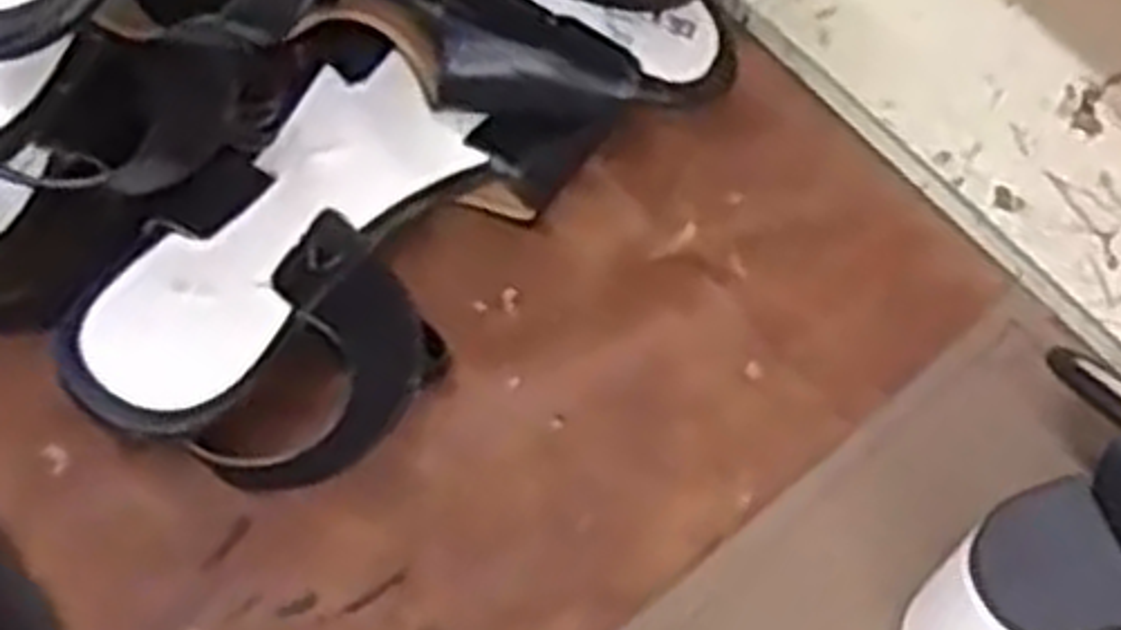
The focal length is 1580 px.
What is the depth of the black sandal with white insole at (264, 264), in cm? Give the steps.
Edges: (403, 58), (109, 425)
Physical span ≈ 14.3 cm
Span in the image = √((403 − 109)² + (425 − 58)²) = 470 px
Distance from the camera = focal length × physical span ÷ span in the image = 1580 × 14.3 ÷ 470 = 48.1 cm
